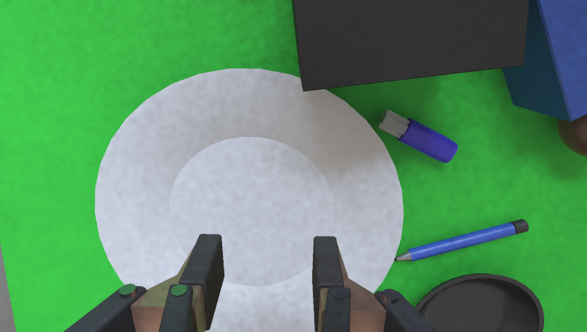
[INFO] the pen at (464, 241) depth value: 24 cm
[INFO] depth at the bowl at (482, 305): 26 cm
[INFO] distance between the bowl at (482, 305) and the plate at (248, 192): 18 cm
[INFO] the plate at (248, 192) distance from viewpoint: 23 cm
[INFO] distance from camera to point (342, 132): 21 cm
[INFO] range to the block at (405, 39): 13 cm
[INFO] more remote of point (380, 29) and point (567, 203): Point (567, 203)
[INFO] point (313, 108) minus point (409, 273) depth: -5 cm
